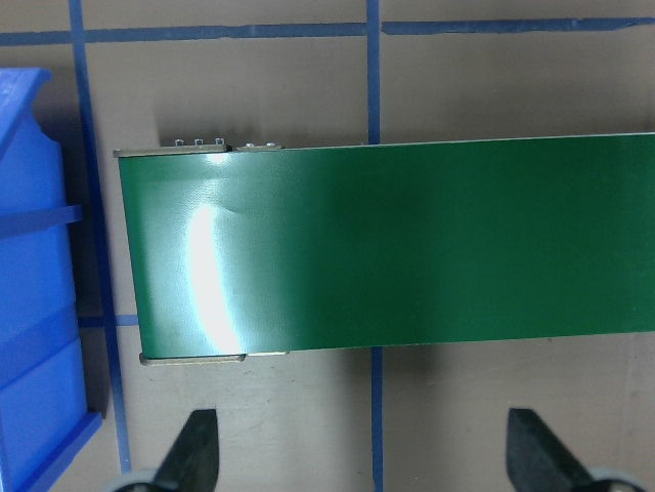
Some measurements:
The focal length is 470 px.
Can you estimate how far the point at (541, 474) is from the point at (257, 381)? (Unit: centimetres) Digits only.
34.6

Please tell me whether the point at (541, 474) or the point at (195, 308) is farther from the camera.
point at (195, 308)

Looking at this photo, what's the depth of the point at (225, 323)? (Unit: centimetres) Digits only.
35.5

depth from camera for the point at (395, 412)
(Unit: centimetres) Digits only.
44.7

